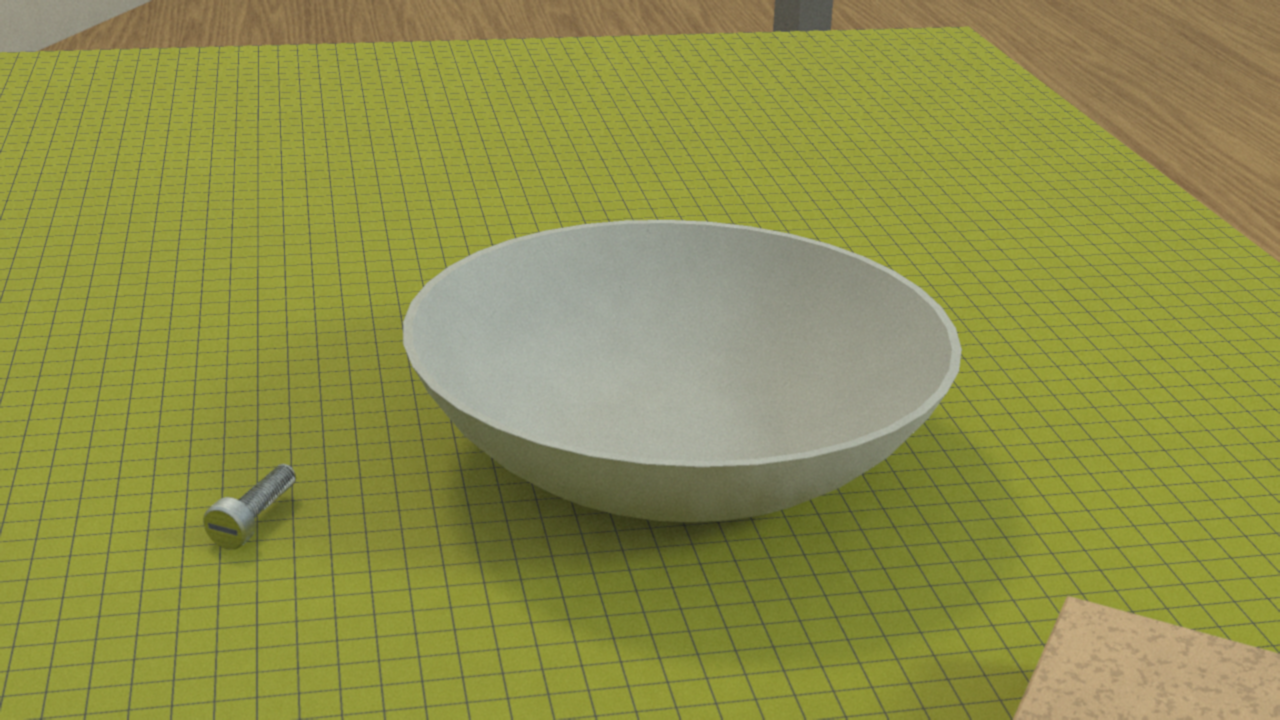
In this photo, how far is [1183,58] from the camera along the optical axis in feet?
13.272

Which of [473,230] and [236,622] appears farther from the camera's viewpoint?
[473,230]

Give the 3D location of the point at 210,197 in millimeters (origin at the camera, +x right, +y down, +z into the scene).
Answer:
(-197, -74, 772)

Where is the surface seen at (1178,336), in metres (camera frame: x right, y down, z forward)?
(0.215, -0.009, 0.672)

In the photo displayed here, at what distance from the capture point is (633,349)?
62.3 cm

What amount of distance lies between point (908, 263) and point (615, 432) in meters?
0.205

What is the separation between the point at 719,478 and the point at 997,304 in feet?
0.833

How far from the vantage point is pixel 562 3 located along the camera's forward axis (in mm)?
4314

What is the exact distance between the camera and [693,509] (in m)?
0.497

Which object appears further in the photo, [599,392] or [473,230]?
[473,230]

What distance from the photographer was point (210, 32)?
13.086 ft

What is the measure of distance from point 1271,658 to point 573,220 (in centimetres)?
40.1

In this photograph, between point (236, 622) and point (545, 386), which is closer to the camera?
point (236, 622)

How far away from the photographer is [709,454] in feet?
1.868

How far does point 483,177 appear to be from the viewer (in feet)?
2.643

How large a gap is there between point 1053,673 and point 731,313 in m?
0.232

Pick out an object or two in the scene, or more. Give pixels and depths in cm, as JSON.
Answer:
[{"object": "bolt", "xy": [241, 514], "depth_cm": 51.1}]

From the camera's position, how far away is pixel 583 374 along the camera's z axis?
0.611 meters
